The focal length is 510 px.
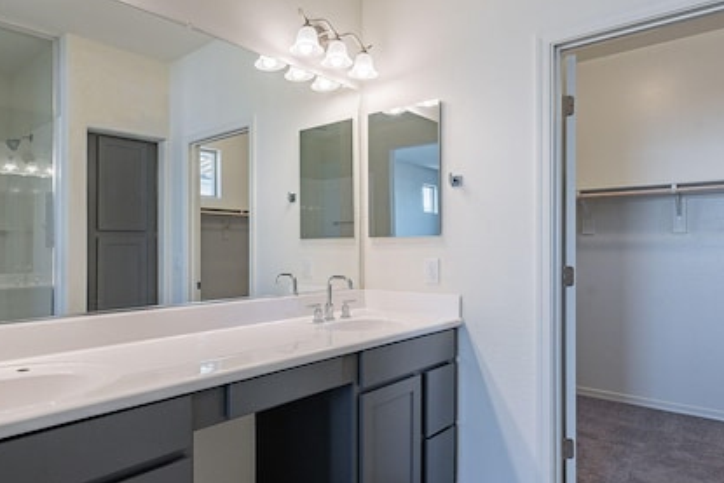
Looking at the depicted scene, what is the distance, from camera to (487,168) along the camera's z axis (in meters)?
2.27

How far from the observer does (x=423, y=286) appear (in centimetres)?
244

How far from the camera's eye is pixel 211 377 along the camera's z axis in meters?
1.23

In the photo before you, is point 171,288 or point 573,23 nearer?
point 171,288

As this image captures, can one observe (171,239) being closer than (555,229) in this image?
Yes

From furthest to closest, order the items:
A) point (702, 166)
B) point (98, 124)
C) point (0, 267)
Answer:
point (702, 166)
point (98, 124)
point (0, 267)

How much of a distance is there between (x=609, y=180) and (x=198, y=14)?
10.0 ft

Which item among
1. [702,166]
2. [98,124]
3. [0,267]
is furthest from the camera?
[702,166]

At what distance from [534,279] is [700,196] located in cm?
207

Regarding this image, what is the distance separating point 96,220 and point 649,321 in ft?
11.8

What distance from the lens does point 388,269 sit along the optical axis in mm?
2564

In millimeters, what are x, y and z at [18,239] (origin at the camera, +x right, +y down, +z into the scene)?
(-978, -5, 1317)

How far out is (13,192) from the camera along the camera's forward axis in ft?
4.28

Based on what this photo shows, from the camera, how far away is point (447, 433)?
88.5 inches

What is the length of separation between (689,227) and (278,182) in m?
2.79

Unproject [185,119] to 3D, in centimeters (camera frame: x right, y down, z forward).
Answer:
(-65, -45, 180)

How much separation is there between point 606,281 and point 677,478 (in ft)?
4.89

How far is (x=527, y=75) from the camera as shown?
2167mm

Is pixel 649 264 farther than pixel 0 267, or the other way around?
pixel 649 264

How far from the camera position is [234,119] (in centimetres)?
203

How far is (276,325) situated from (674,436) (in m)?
2.57

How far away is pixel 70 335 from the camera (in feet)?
4.61

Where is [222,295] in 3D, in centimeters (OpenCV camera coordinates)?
(-56, 22, 196)
